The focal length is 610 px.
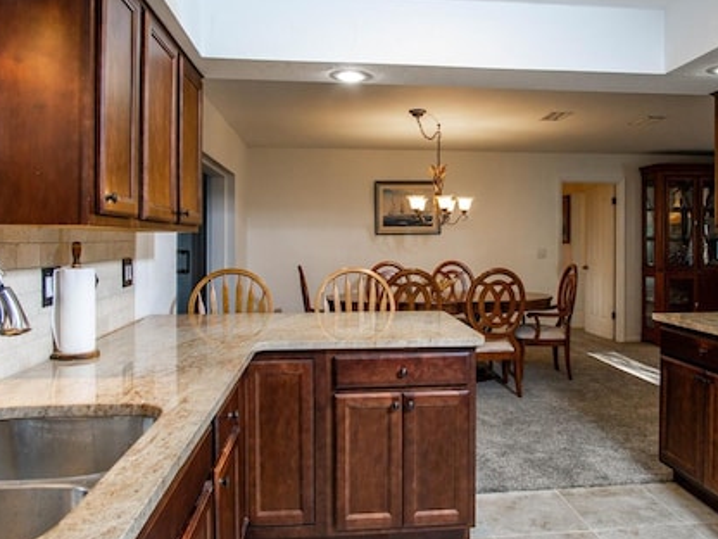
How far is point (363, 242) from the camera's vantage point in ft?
22.5

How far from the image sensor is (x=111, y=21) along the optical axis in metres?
1.75

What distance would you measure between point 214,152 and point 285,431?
9.85 ft

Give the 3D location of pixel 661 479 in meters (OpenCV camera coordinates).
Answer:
(1.55, 1.08, 3.01)

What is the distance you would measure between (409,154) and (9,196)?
5473 millimetres

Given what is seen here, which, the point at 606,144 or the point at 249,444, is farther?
the point at 606,144

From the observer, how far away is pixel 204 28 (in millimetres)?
2597

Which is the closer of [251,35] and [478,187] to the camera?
[251,35]

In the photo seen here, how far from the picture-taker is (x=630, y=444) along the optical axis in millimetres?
3517

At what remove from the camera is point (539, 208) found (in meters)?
6.91

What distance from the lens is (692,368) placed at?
2.69 meters

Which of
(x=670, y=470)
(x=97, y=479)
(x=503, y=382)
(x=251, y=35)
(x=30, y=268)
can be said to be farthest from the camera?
(x=503, y=382)

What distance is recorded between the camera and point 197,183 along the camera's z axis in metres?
2.94

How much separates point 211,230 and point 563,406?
3.41 m

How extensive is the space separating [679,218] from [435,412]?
17.9 ft

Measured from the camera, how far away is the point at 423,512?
2353 millimetres

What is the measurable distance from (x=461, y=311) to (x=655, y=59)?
2.70m

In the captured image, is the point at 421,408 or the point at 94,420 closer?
the point at 94,420

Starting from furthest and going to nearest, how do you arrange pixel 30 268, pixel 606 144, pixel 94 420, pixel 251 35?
pixel 606 144 → pixel 251 35 → pixel 30 268 → pixel 94 420

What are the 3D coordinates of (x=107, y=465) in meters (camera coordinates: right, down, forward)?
(-0.59, 0.46, 1.53)

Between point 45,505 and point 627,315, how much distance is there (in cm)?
696

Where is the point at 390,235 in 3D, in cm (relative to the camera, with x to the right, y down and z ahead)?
(37, -38, 687)

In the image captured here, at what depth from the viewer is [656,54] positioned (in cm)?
263
